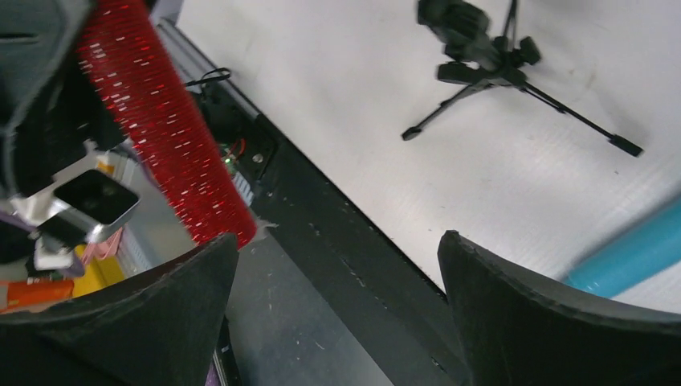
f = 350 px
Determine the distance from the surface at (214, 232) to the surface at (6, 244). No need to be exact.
282 centimetres
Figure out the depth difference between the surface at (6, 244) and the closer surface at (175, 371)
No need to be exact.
205 centimetres
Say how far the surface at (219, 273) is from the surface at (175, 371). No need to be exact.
4 centimetres
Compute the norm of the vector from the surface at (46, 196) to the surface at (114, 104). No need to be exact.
10 centimetres
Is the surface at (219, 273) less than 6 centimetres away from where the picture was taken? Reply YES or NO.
NO
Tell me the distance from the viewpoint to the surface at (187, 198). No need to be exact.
19 centimetres
